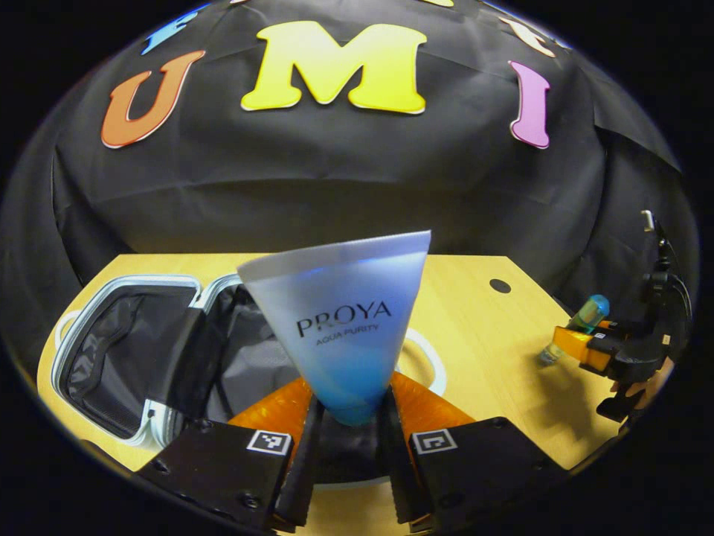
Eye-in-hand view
Question: Need to know the nearer one: the frosted blue-white skin-care tube at (340,320) or the wooden table at (477,350).
a: the wooden table
b: the frosted blue-white skin-care tube
Answer: b: the frosted blue-white skin-care tube

Question: Tell me how far into the scene pixel (365,139) sits, measured from the camera.
a: 172 mm
b: 82 mm
c: 361 mm
Answer: c: 361 mm

Question: Check whether the distance from the camera to pixel (273,435) is below 150 mm.
a: Yes
b: No
Answer: a: Yes

Question: Would you say pixel (291,160) lies more than 540 mm from where the camera is?
a: No
b: Yes
Answer: a: No

Question: Distance, the wooden table at (477,350) to the frosted blue-white skin-care tube at (340,320)?
a: 143 mm
b: 66 mm
c: 670 mm
d: 309 mm
Answer: d: 309 mm

Question: From where this photo was taken, how far away is pixel (518,211)?
a: 480 mm
b: 280 mm
c: 826 mm
d: 1419 mm
Answer: a: 480 mm

